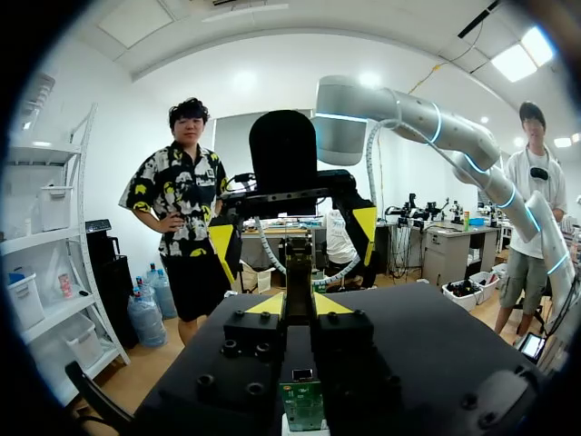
> At what distance from the camera does the surface at x=428, y=155 appear?
A) 1.40 m B) 2.50 m
B
> what depth is the surface at x=378, y=168 at
A) 2.73 m B) 0.65 m C) 5.61 m D) 1.33 m
A
> Tell me the distance from the camera to the surface at x=411, y=183.
A) 1.20 m B) 0.25 m C) 2.62 m D) 0.55 m
C
